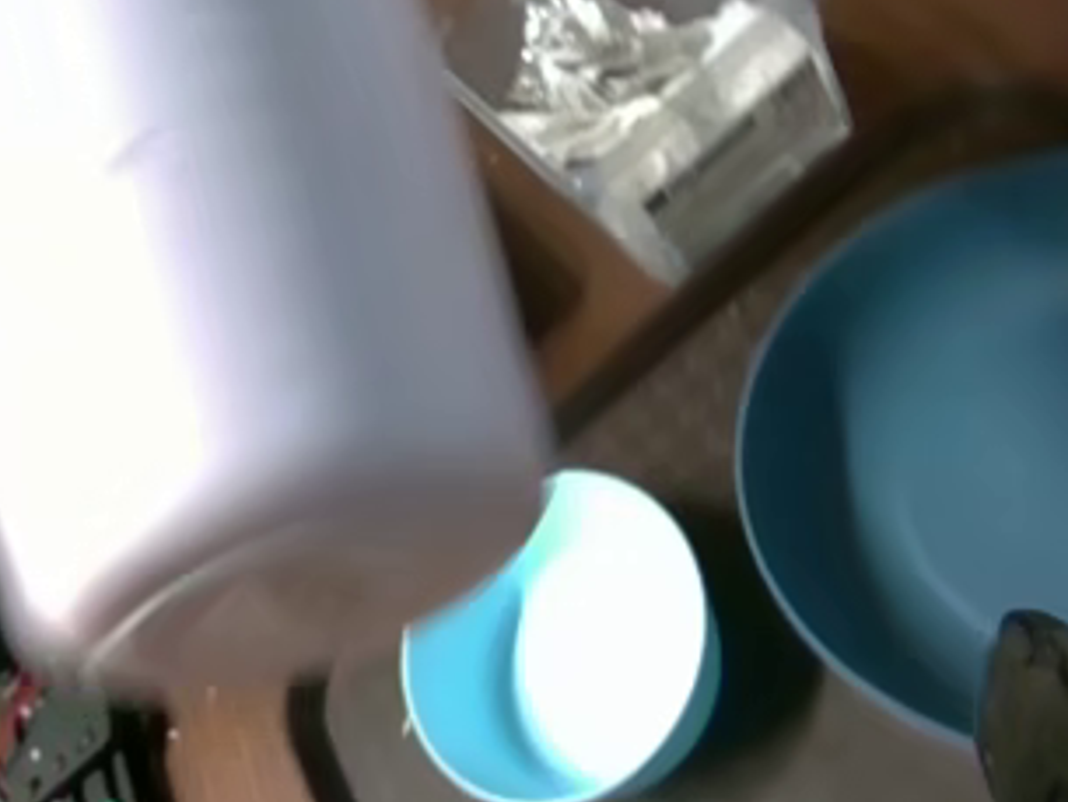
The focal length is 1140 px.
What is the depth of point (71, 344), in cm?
13.1
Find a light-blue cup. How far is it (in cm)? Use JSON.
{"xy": [558, 674], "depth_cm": 44.0}
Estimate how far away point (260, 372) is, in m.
0.123
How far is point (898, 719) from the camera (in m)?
0.365
